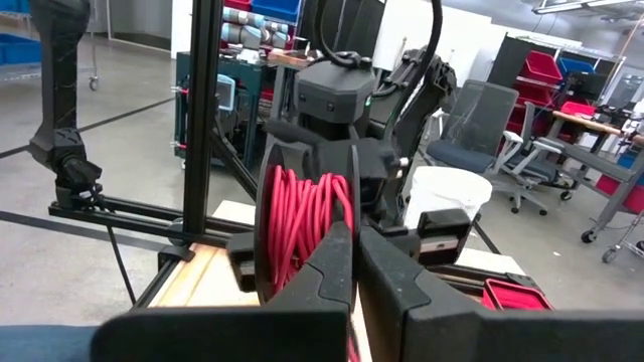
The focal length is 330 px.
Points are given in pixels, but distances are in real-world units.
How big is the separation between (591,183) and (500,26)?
2.732 m

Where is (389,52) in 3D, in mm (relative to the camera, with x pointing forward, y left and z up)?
(4482, -914, 1797)

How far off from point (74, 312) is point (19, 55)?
3.431 metres

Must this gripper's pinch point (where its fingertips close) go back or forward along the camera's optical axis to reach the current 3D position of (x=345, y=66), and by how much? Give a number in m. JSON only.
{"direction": "forward", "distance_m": 0.162}

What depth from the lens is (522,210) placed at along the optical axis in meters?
3.290

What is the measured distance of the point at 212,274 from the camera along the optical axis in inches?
22.65

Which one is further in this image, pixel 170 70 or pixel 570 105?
pixel 170 70

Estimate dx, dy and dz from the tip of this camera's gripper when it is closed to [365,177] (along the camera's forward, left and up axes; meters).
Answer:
(0.103, -0.017, 0.022)

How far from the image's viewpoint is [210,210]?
6.976 feet

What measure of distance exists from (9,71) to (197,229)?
4.061m

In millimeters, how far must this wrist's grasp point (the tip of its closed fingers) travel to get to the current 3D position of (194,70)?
495

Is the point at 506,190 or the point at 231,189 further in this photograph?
the point at 506,190

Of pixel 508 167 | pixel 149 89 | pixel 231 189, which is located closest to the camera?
pixel 231 189

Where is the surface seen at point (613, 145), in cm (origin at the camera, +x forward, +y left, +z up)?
(322.4, -289.5, 37.6)

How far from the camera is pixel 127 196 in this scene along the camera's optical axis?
206.4 centimetres

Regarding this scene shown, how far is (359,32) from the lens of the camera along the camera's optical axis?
13.239ft

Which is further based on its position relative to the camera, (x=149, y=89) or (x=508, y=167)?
(x=149, y=89)

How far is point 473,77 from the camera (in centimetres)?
471.4

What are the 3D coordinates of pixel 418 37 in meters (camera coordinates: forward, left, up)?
(4.427, -1.289, 1.985)

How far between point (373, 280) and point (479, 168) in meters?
2.753

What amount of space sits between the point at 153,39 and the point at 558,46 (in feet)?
21.259

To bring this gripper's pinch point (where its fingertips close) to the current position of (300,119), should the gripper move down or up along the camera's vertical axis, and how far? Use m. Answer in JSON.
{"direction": "up", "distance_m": 0.071}

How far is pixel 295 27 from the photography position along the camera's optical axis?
12.767 ft

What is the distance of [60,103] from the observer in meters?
0.571

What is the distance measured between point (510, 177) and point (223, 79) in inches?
126.27

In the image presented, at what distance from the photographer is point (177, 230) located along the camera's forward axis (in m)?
0.632

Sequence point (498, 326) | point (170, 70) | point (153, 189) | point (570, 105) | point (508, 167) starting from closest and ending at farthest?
point (498, 326) < point (153, 189) < point (508, 167) < point (570, 105) < point (170, 70)
